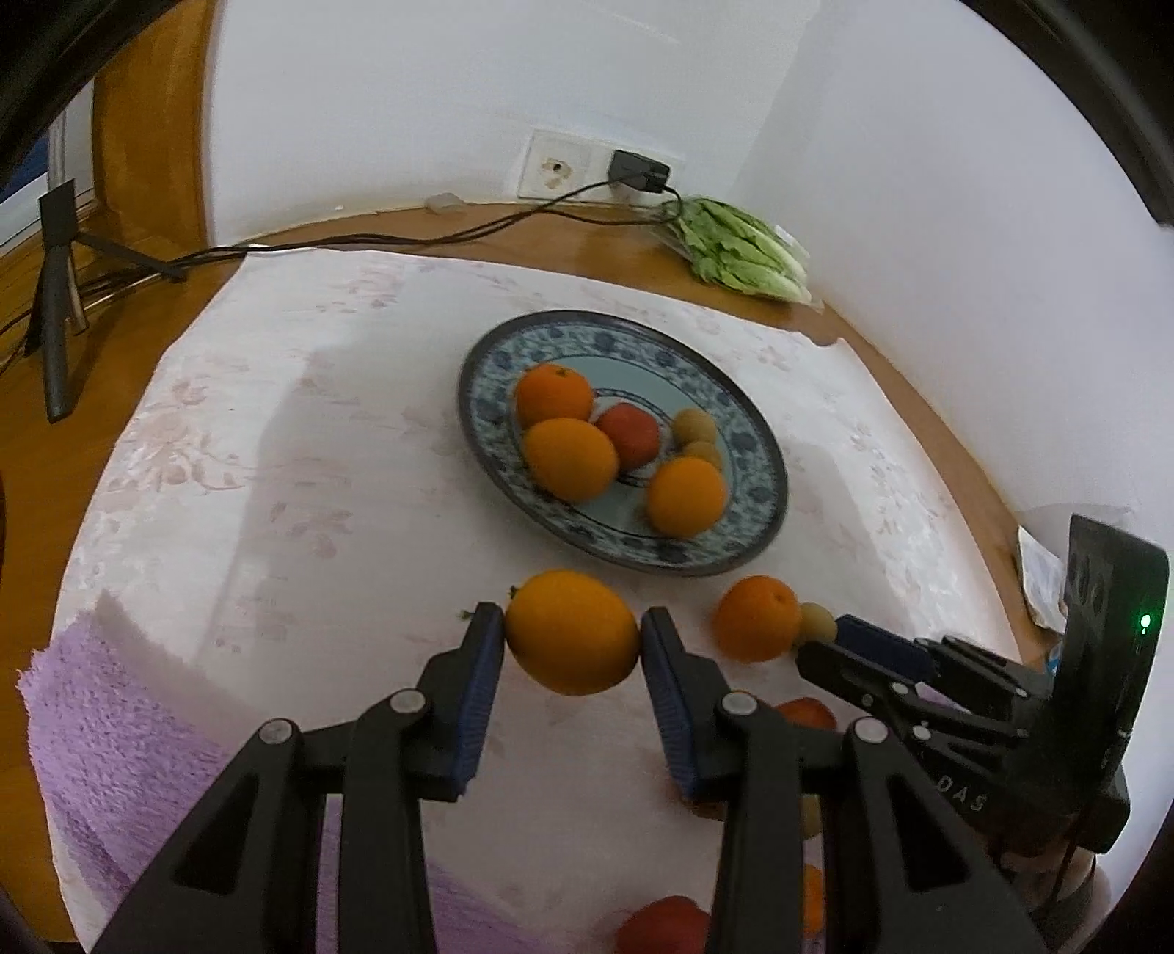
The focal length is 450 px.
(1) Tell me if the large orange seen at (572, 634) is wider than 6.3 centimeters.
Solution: No
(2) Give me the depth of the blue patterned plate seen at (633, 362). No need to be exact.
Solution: 26 centimeters
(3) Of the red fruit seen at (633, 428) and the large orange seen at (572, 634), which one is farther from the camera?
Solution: The red fruit
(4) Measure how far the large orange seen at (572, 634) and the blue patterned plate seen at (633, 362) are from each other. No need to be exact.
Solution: 20 centimeters
